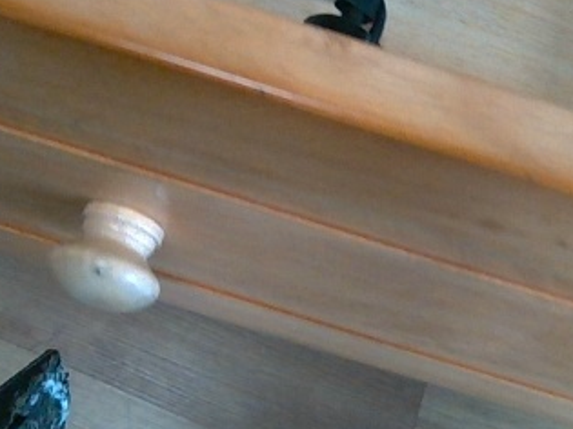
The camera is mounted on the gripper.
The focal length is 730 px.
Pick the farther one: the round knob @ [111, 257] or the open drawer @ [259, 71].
round knob
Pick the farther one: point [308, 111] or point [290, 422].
point [290, 422]
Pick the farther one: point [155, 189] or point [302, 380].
point [302, 380]
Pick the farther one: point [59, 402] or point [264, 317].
point [264, 317]
